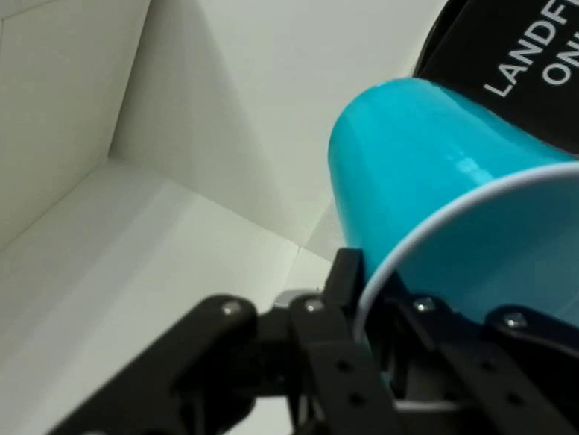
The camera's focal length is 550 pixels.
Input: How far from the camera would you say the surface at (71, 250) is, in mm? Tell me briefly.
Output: It's 716 mm away.
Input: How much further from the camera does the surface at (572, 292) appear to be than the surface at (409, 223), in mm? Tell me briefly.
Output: 52 mm, approximately.
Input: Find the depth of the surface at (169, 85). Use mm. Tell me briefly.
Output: The surface at (169, 85) sits about 800 mm away.
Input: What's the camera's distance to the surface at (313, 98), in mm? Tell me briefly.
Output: 771 mm from the camera.
